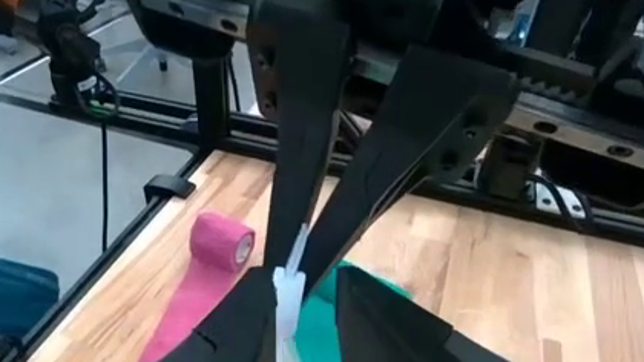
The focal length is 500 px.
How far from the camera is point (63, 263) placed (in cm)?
141.7

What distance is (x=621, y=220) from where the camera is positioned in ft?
1.938

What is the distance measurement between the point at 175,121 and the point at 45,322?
359mm

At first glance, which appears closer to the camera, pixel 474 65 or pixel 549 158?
pixel 474 65

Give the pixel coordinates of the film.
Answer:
(289, 339)

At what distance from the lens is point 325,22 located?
0.438ft

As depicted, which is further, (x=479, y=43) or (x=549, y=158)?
(x=549, y=158)

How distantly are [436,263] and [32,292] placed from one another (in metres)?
0.438

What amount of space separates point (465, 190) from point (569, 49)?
0.626 ft

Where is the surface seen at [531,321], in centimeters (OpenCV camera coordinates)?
(19.1, 13.1, 47.9)

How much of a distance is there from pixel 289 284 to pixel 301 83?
0.179 feet

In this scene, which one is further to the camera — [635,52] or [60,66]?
[60,66]

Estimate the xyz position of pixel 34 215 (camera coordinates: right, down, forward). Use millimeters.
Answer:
(-988, 116, 1581)

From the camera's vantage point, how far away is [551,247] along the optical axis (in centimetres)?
56.8

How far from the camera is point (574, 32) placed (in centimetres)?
47.9

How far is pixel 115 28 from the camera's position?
2.850 meters

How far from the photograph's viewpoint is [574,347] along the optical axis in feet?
1.502

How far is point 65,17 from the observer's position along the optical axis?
0.646m
